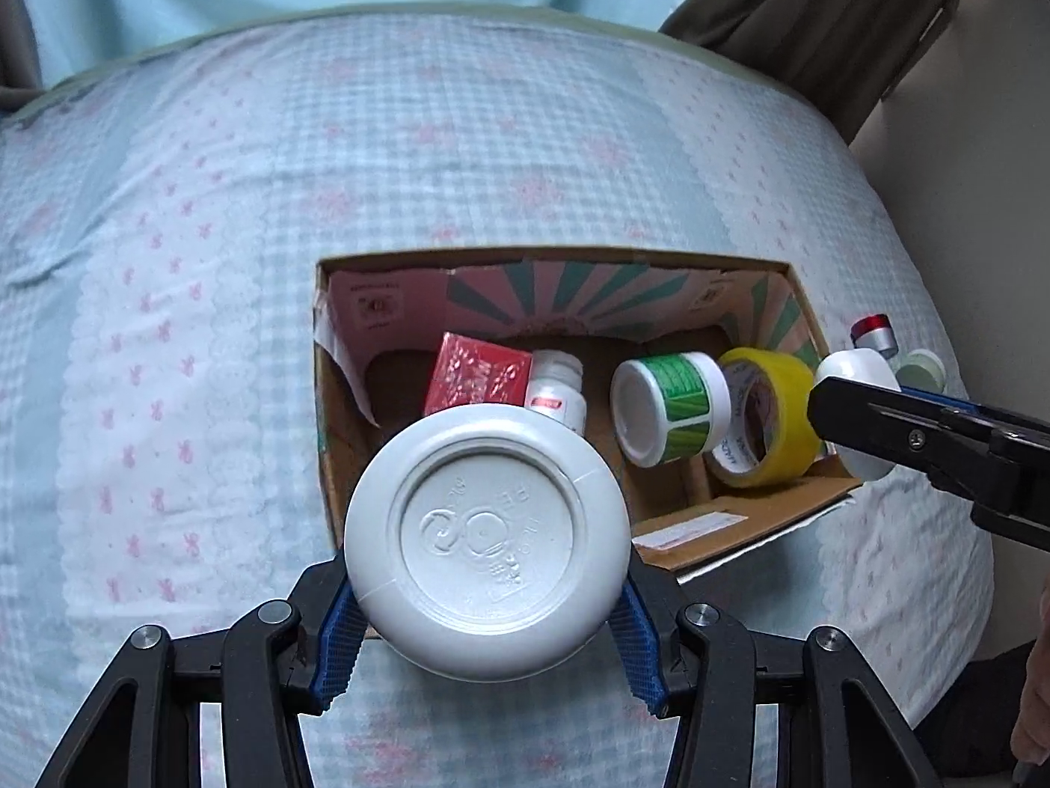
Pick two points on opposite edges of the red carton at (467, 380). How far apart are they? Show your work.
Physical size ≈ 4.0 cm
Edges: (432, 372), (524, 395)
Size in pixels = sqrt((524 - 432)^2 + (395 - 372)^2) = 95 px
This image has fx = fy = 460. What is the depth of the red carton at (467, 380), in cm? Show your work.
Depth = focal length * physical size / size in pixels = 460 * 4.0 / 95 = 19.4 cm
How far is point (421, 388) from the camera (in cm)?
28.9
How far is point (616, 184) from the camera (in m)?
0.383
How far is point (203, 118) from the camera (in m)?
0.336
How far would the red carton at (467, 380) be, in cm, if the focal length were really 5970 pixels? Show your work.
Depth = focal length * physical size / size in pixels = 5970 * 4.0 / 95 = 251.4 cm
